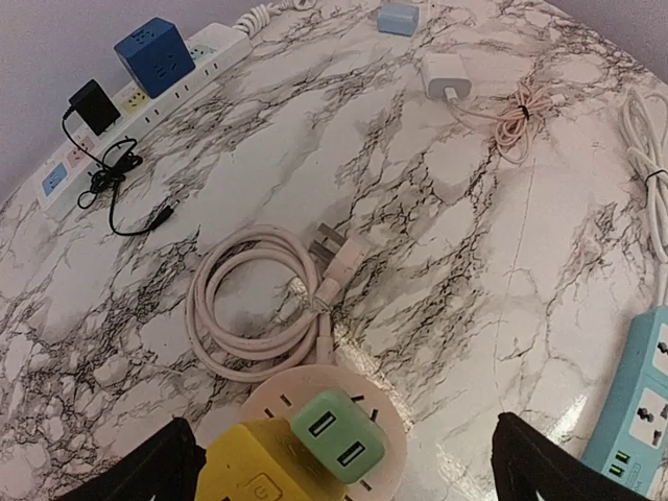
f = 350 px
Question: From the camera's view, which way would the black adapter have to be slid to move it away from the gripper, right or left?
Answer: left

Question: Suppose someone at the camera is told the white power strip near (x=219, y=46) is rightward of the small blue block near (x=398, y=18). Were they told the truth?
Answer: no

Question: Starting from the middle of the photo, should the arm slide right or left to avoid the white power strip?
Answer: right

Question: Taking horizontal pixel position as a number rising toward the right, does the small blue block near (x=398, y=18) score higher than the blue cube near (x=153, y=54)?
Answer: yes

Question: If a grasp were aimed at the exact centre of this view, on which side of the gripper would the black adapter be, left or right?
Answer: left

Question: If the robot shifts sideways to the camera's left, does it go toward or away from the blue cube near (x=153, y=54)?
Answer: toward

